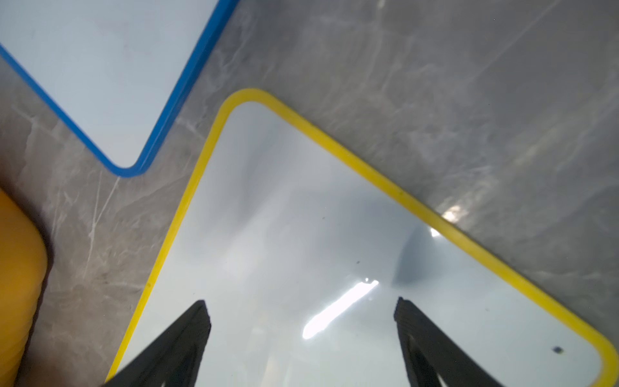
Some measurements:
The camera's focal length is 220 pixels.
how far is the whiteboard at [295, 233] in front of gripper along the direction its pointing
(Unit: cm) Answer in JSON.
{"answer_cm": 4}

